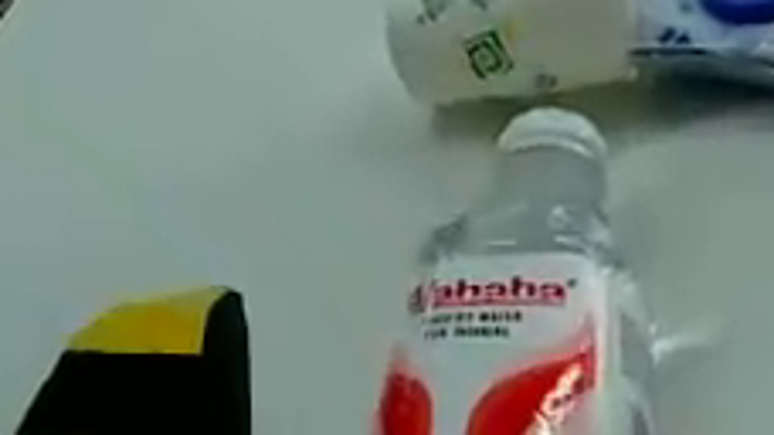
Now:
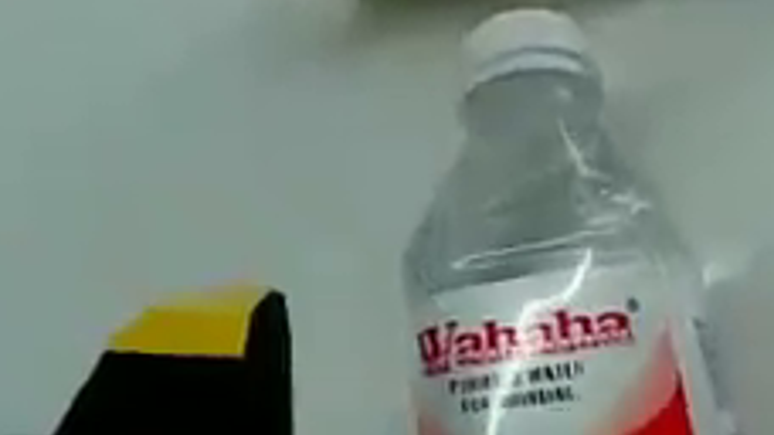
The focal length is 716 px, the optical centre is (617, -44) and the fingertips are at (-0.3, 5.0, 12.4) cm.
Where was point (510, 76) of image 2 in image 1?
[527, 150]
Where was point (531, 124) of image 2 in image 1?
[534, 186]
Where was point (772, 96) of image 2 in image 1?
[757, 217]
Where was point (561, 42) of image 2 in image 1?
[575, 130]
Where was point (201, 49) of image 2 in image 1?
[297, 133]
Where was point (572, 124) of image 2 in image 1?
[572, 197]
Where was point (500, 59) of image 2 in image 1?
[522, 137]
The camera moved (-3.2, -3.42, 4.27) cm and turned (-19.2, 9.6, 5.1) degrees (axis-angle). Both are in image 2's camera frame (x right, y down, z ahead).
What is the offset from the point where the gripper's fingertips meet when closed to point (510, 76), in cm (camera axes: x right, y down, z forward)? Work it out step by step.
Same point in image 1: (527, 150)
Lens distortion: small
Without the rotation = (527, 150) rotated by (19.2, -9.6, -5.1) degrees = (413, -80)
Parallax in y = -80 − 76 = -156 px
Pixels from centre = -80 − (-44) = -36 px
Depth = (focal length × move down − pixels from centre × move ahead) / parallax = (716 × (-3.42) − (-36) × 4.27) / (-156) = (-2448.72 − (-153.72)) / (-156) = -2295 / (-156) = 14.7 cm
Right of the camera = (x − centre x) × depth / focal length = (510 − 617) × 14.7 / 716 = -2.2 cm
Down from the camera = (y − centre y) × depth / focal length = (76 − (-44)) × 14.7 / 716 = 2.5 cm
From the fingertips = (right, down, depth) − fingertips = (-2.2, 2.5, 14.7) − (-0.3, 5.0, 12.4) = (-1.9, -2.5, 2.3) cm
Between the fingers? no
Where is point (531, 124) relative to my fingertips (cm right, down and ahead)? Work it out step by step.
Same point in image 1: (534, 186)
Lens distortion: small
Without the rotation = (534, 186) rotated by (19.2, -9.6, -5.1) degrees = (425, -47)
Parallax in y = -47 − 124 = -171 px
Pixels from centre = -47 − (-44) = -3 px
Depth = (focal length × move down − pixels from centre × move ahead) / parallax = (716 × (-3.42) − (-3) × 4.27) / (-171) = (-2448.72 − (-12.81)) / (-171) = -2435.91 / (-171) = 14.2 cm
Right of the camera = (x − centre x) × depth / focal length = (531 − 617) × 14.2 / 716 = -1.7 cm
Down from the camera = (y − centre y) × depth / focal length = (124 − (-44)) × 14.2 / 716 = 3.3 cm
From the fingertips = (right, down, depth) − fingertips = (-1.7, 3.3, 14.2) − (-0.3, 5.0, 12.4) = (-1.4, -1.7, 1.8) cm
Between the fingers? no
